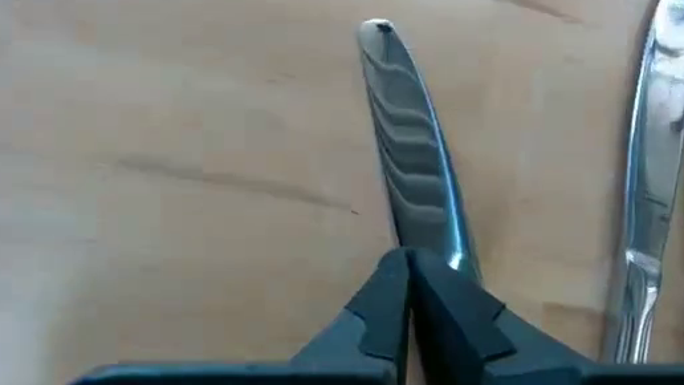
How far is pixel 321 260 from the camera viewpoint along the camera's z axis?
0.341 feet

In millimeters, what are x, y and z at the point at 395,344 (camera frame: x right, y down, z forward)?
(8, 22, 62)

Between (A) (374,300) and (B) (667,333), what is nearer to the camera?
(A) (374,300)

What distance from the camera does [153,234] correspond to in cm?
9.8

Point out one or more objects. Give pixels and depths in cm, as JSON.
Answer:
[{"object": "knife", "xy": [658, 134], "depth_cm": 12.4}]

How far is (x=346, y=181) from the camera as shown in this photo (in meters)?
0.108

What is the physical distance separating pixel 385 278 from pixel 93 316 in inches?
2.46

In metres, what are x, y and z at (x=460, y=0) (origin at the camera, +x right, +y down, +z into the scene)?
(0.034, -0.054, 0.121)

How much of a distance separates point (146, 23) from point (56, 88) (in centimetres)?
2.5

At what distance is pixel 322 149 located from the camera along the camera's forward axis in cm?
10.8

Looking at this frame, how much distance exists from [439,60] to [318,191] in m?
0.050

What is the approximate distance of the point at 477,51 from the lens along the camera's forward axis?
0.393 ft

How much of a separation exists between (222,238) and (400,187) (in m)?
0.044

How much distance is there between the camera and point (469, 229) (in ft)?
0.365

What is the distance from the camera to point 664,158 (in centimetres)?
12.3

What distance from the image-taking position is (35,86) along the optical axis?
0.324ft

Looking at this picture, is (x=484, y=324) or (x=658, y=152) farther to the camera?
(x=658, y=152)
